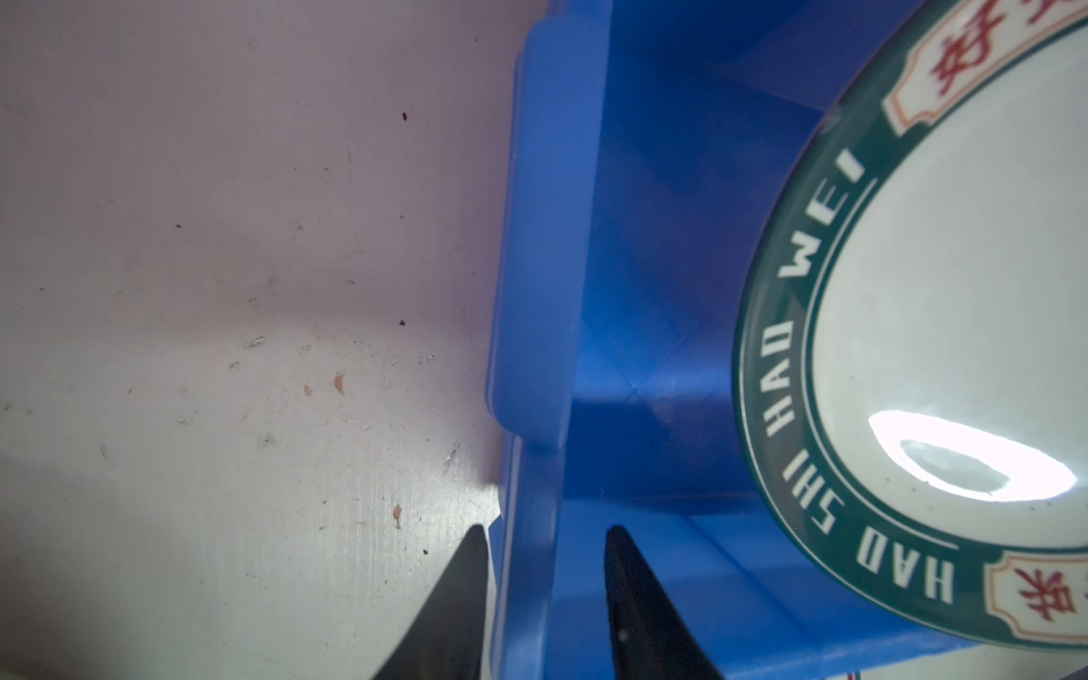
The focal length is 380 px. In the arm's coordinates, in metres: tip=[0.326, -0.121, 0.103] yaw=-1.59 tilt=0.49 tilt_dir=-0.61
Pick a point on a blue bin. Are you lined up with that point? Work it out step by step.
Blue bin: pixel (547, 236)
Where the gripper would land: (542, 550)
Offset right in the image ≈ 0.002 m
Offset up in the image ≈ 0.073 m
Image right, in the arm's axes = (cos(yaw), sin(yaw)) = (cos(-1.59), sin(-1.59)) = (-0.019, -1.000)
Image up, in the arm's axes = (-sin(yaw), cos(yaw)) = (1.000, -0.019)
Move = offset right × image right + offset up × image up = 0.002 × (-0.019, -1.000) + 0.073 × (1.000, -0.019) = (0.073, -0.003) m
New position = tip + move = (0.326, -0.121) + (0.073, -0.003) = (0.399, -0.124) m
Distance to move = √(0.073² + (-0.003)²) = 0.073 m
Lined up (within 0.02 m)? 0.073 ≥ 0.02, so no
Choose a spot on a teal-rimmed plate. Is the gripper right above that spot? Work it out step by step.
Teal-rimmed plate: pixel (942, 265)
Where the gripper would land: (542, 550)
Offset right in the image ≈ 0.114 m
Offset up in the image ≈ 0.067 m
Image right, in the arm's axes = (cos(yaw), sin(yaw)) = (cos(-1.59), sin(-1.59)) = (-0.019, -1.000)
Image up, in the arm's axes = (-sin(yaw), cos(yaw)) = (1.000, -0.019)
Move = offset right × image right + offset up × image up = 0.114 × (-0.019, -1.000) + 0.067 × (1.000, -0.019) = (0.065, -0.115) m
New position = tip + move = (0.326, -0.121) + (0.065, -0.115) = (0.391, -0.236) m
Distance to move = √(0.065² + (-0.115)²) = 0.132 m
Lined up (within 0.02 m)? 0.132 ≥ 0.02, so no
